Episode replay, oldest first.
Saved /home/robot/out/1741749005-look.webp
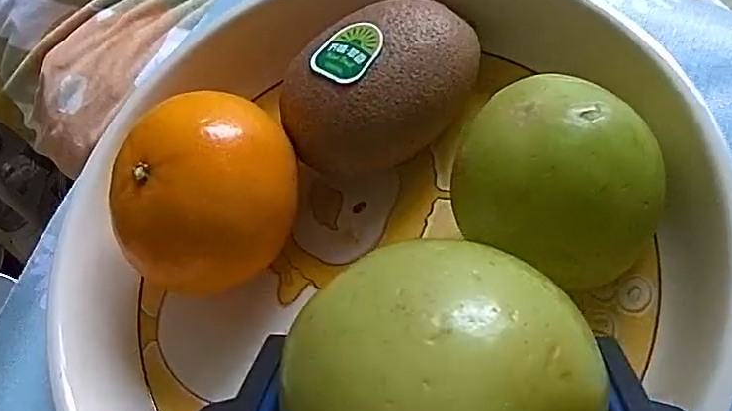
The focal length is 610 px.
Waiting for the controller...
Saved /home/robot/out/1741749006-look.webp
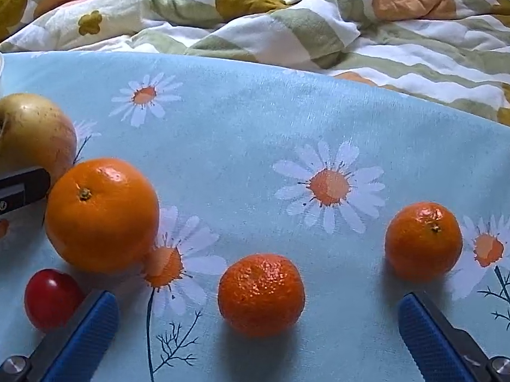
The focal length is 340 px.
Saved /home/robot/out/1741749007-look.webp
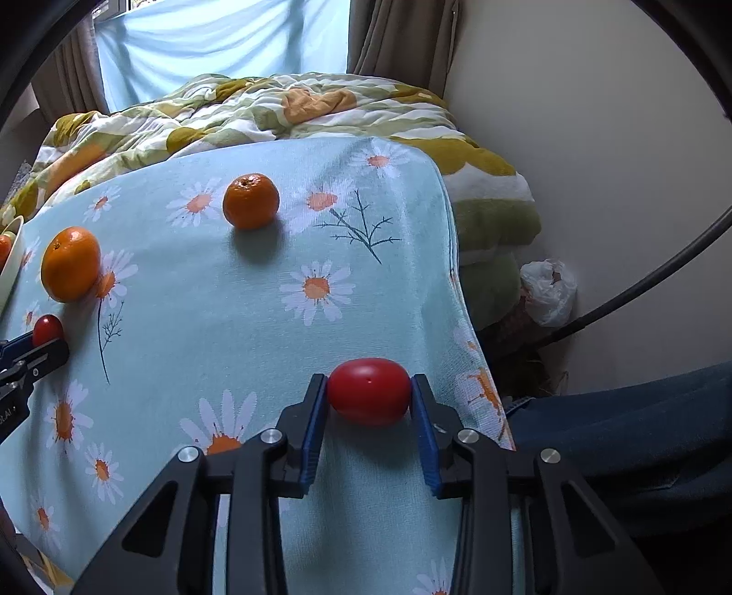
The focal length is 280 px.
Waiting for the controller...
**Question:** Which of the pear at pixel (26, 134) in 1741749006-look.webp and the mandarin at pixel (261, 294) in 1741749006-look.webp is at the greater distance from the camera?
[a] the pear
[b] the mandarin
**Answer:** a

